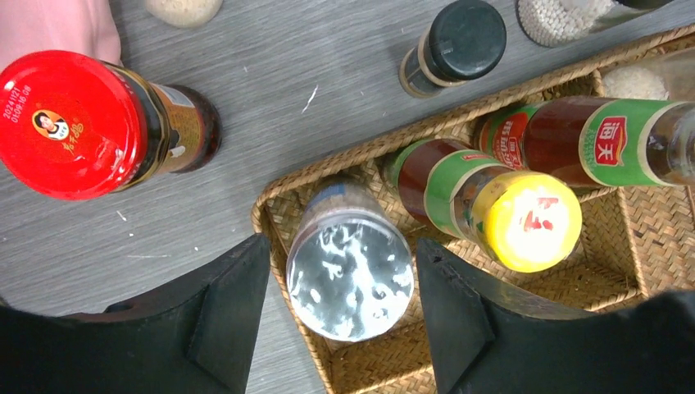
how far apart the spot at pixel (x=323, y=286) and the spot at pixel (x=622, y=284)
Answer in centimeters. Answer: About 25.7 cm.
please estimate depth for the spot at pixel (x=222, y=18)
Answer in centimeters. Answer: About 27.3 cm.
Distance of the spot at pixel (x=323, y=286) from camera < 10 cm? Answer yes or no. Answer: No.
